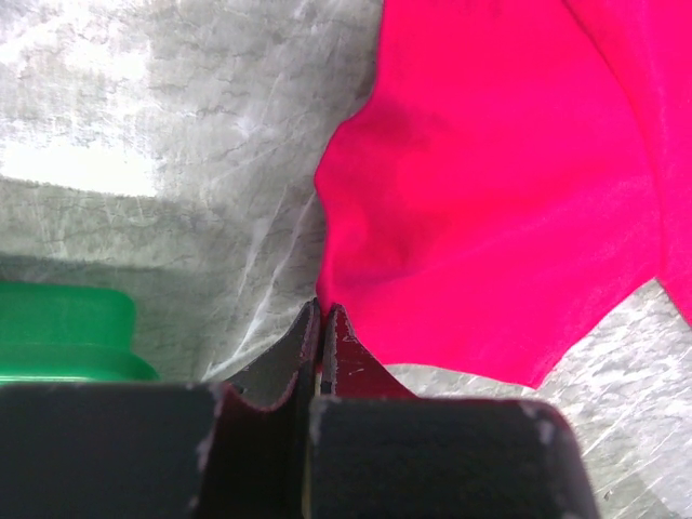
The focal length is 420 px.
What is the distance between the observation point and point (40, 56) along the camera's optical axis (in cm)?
11.8

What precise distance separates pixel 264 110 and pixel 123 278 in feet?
0.262

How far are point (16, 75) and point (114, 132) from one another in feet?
0.089

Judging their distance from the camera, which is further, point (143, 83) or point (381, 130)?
point (381, 130)

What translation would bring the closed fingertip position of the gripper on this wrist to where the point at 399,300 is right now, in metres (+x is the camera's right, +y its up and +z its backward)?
(0.030, 0.001, -0.036)

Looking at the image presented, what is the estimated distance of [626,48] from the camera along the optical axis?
0.511 feet

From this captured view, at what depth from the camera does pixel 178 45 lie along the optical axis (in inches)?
4.95

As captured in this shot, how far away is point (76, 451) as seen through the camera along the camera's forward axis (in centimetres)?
3.1

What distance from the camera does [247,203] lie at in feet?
0.507

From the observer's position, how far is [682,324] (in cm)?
26.7

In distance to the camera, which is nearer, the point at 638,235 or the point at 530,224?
the point at 530,224

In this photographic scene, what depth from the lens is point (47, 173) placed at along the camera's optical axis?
13.2 centimetres

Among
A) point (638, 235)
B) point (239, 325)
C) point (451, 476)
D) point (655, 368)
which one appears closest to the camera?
point (451, 476)

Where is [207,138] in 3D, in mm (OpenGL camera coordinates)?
(-46, 41, -140)

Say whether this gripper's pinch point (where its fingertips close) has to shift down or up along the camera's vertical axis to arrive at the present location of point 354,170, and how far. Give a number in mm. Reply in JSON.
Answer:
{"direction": "up", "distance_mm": 51}

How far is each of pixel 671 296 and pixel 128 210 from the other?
282 mm

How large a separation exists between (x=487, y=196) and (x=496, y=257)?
1.21 inches

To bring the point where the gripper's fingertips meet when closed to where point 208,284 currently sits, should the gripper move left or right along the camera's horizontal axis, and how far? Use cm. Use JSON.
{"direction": "left", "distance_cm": 4.7}

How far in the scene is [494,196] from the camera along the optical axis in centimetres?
17.5

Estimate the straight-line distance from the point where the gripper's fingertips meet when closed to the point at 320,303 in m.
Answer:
0.009

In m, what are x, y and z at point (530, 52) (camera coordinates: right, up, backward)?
(0.067, 0.076, -0.152)

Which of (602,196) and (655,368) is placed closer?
(602,196)

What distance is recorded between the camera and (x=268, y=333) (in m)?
0.184

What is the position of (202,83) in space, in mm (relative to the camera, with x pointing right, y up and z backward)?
(-45, 56, -132)

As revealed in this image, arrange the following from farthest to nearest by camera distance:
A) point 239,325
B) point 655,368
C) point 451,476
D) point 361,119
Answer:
point 655,368
point 239,325
point 361,119
point 451,476

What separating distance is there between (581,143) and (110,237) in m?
0.187
